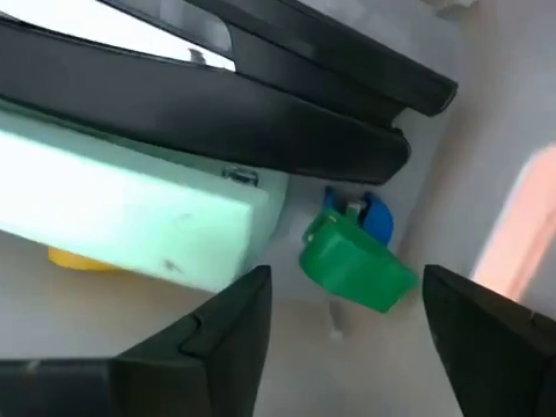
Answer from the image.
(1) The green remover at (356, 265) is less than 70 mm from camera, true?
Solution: No
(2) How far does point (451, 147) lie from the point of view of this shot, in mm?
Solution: 142
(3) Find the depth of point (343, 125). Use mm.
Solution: 110
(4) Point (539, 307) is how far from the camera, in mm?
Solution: 166
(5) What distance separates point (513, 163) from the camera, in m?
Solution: 0.143
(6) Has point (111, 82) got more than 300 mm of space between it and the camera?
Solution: No
